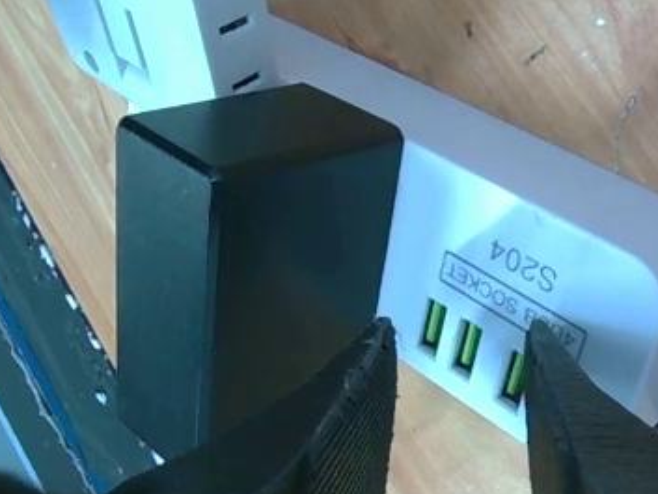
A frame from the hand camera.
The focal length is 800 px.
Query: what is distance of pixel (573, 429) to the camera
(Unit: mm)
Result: 88
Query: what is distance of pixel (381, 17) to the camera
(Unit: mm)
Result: 197
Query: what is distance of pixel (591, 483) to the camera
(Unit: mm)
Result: 70
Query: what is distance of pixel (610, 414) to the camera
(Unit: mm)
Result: 92
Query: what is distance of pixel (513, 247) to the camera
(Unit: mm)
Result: 147
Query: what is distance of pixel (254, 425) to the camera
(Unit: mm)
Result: 98
